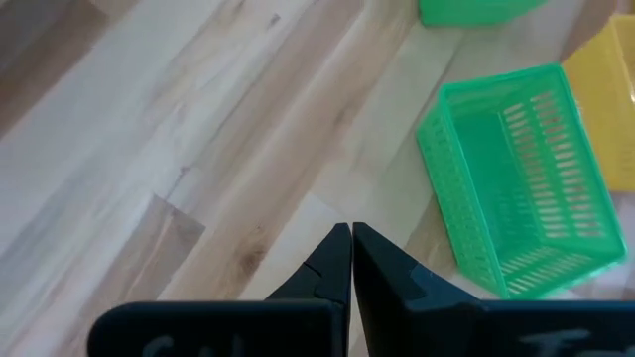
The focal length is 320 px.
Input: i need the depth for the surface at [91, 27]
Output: Along the camera's viewing axis, the surface at [91, 27] is 215 millimeters out.
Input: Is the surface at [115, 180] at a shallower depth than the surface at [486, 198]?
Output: yep
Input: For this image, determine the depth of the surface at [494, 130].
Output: The surface at [494, 130] is at a depth of 282 millimeters.
